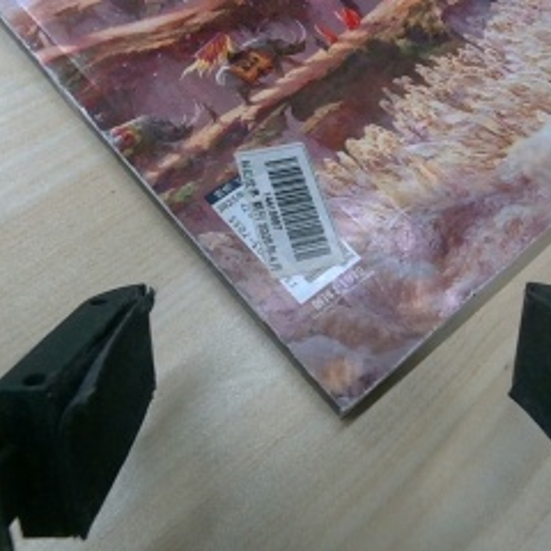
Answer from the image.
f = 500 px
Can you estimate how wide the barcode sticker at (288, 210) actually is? 1.8 centimeters or so.
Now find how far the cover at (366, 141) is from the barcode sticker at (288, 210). 3.3 centimeters or so.
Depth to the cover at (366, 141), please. The cover at (366, 141) sits about 14.1 centimeters away.
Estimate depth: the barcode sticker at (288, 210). I'd say 12.9 centimeters.
